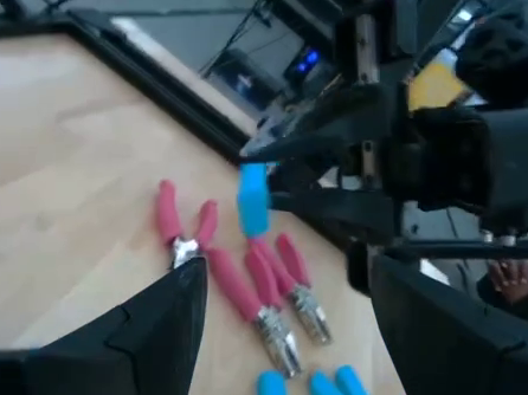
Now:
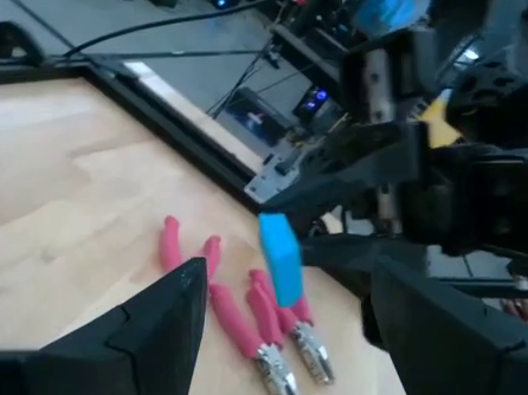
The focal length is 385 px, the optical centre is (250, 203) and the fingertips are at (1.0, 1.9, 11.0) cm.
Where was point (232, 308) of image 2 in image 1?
[231, 272]
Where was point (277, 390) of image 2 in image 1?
[277, 351]
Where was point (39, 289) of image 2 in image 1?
[35, 256]
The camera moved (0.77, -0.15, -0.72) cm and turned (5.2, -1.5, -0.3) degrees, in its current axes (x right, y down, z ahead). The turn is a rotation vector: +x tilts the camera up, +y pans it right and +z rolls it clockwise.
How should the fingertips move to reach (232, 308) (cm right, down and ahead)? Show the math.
In image 1: (231, 272)
Lens distortion: small
Corrected for the turn = (231, 272) rotated by (-5.2, 1.5, 0.3) degrees = (240, 309)
Disparity in x = 240 - 232 = 8 px, too small to triangulate
Depth by eye ≈ 35.5 cm
Right of the camera = (x - centre x) · depth / focal length = (232 - 250) · 35.5 / 385 = -1.7 cm
Down from the camera = (y - centre y) · depth / focal length = (308 - 203) · 35.5 / 385 = 9.7 cm
Offset = (right, down, depth) - fingertips = (-1.7, 9.7, 35.5) - (1.0, 1.9, 11.0) = (-2.7, 7.8, 24.5) cm
Between the fingers? no
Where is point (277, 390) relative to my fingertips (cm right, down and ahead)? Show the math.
In image 1: (277, 351)
Lens distortion: small, but there's too little parallax to triangulate reliably
Depth by eye ≈ 32.7 cm
Right of the camera ≈ 2.3 cm
Down from the camera ≈ 16.1 cm
Offset = (right, down, depth) - fingertips = (2.3, 16.1, 32.7) - (1.0, 1.9, 11.0) = (1.3, 14.2, 21.7) cm
Between the fingers? no
